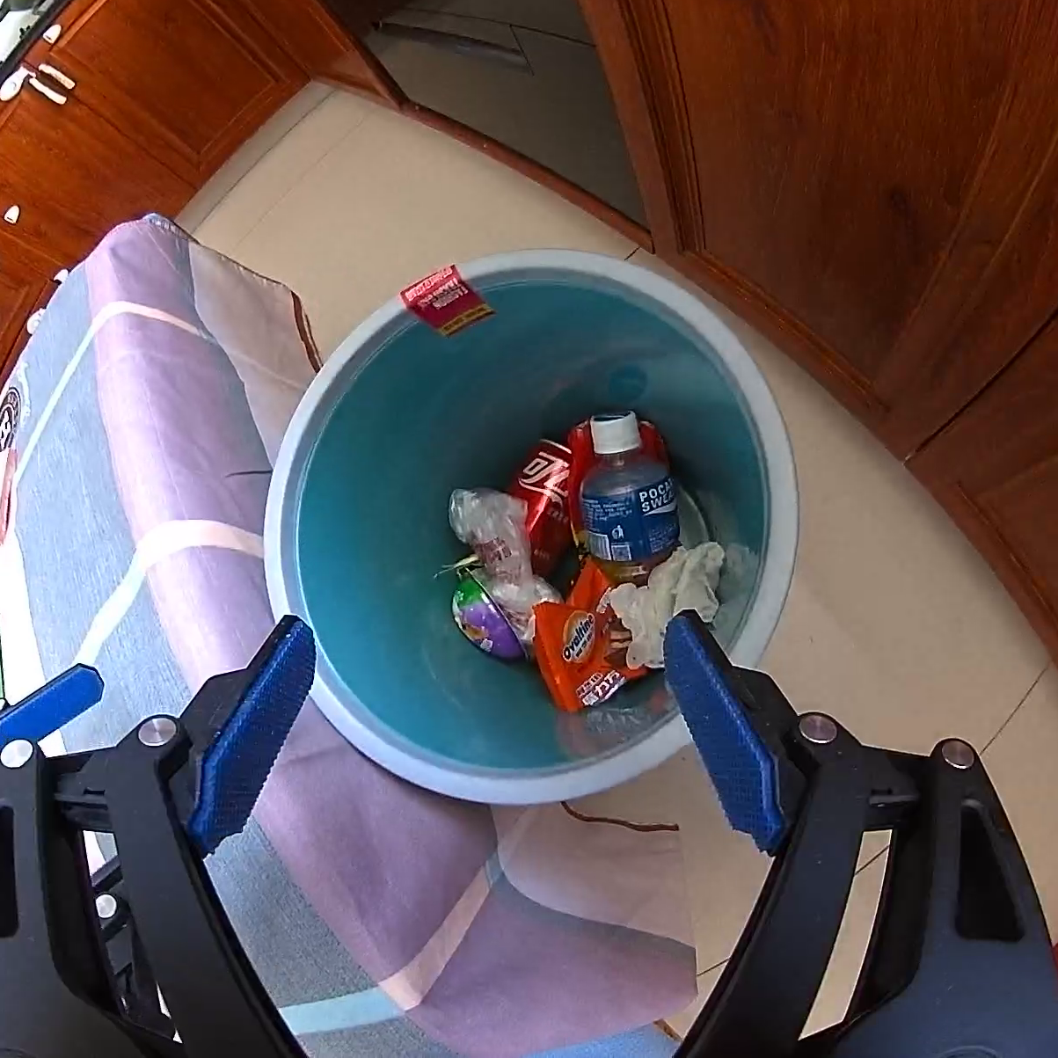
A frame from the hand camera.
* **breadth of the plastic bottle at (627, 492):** 6 cm
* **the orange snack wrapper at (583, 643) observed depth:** 31 cm
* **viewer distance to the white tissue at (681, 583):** 32 cm
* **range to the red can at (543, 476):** 38 cm
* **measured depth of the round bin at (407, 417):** 30 cm
